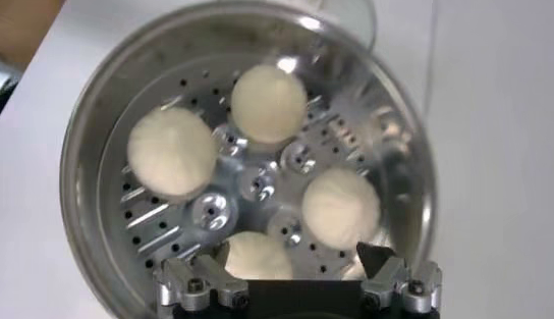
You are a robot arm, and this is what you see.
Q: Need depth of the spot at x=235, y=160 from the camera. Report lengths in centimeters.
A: Maybe 32.5 centimeters.
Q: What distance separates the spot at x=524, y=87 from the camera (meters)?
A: 0.657 meters, roughly.
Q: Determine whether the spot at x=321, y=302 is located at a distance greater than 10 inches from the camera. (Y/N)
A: N
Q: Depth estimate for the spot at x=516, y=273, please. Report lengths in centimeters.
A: About 53.2 centimeters from the camera.
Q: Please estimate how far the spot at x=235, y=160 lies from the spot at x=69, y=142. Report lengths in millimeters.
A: Just about 141 millimeters.
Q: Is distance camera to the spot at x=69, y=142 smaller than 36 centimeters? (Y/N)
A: Y
